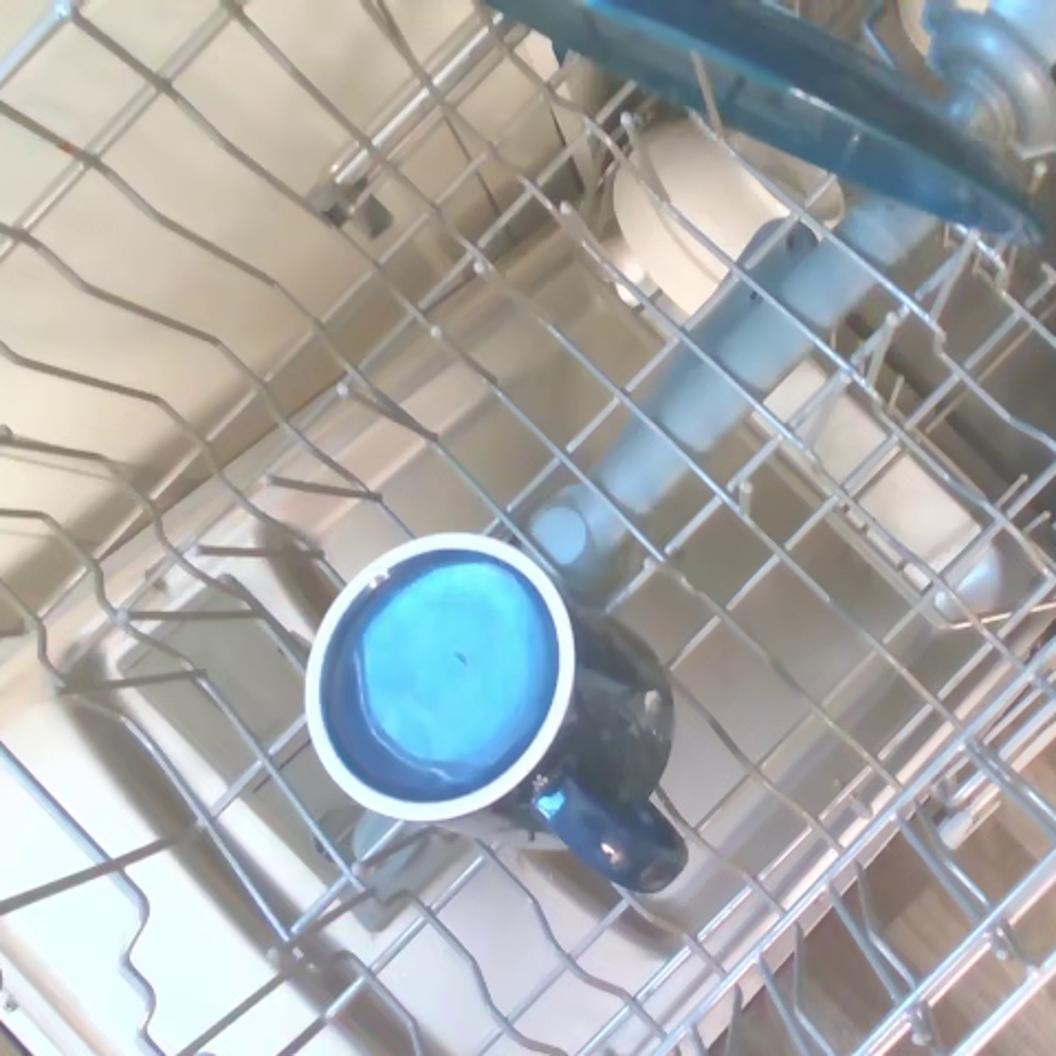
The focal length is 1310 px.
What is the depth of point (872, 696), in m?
0.798
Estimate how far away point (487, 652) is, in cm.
40.6
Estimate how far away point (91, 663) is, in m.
0.733
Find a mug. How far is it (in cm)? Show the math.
Position in the image: (485, 709)
Edge pixels: (474, 835), (550, 580)
Size in pixels = √((550 - 474)² + (835 - 580)²) = 266 px
Real size ≈ 8.1 cm
Distance from the camera = focal length · real size / size in pixels = 1310 · 8.1 / 266 = 39.9 cm
